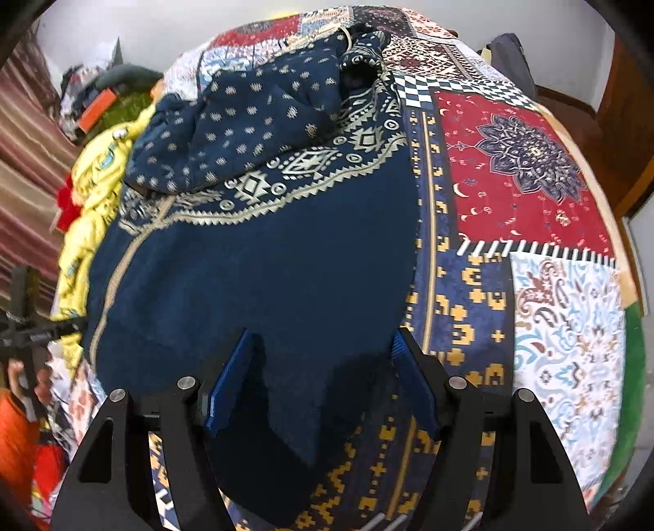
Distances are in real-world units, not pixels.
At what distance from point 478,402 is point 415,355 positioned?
0.035m

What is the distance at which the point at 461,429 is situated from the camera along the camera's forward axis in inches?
2.10

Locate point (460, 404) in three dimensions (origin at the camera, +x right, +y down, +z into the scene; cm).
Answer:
(4.5, 4.2, 6.3)

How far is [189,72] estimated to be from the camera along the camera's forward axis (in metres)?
0.397

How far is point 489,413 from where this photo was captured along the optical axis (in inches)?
2.41

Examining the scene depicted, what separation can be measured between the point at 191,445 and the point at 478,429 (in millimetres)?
80

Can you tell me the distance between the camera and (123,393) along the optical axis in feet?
0.208

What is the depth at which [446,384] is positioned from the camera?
0.072 meters

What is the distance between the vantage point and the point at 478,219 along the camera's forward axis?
0.143m

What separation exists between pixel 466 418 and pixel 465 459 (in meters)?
0.015

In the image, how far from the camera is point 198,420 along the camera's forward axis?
0.204 ft

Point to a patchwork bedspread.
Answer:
(511, 171)

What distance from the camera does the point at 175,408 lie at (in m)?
0.062

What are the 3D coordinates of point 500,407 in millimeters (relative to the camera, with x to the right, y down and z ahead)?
(64, 48, 62)
